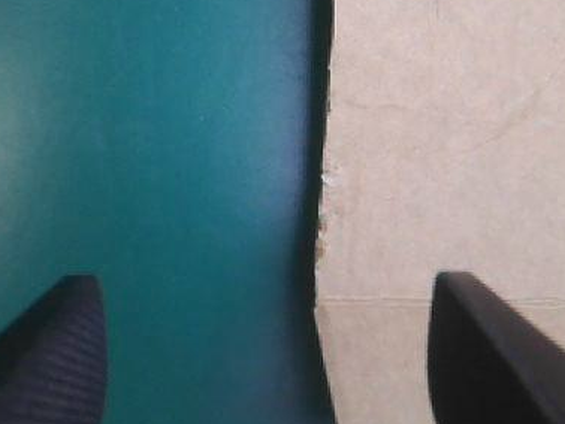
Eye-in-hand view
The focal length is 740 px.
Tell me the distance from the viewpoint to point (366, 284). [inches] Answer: 8.6 inches
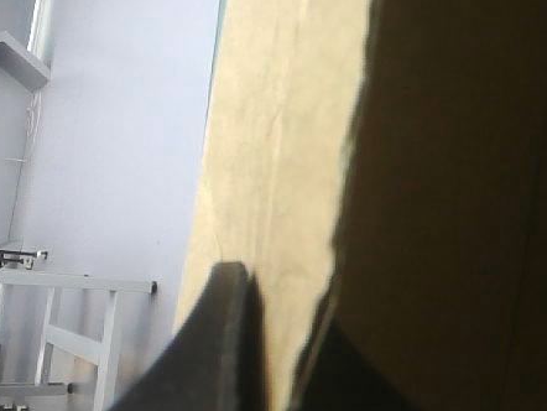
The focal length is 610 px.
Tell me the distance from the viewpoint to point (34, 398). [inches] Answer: 87.0 inches
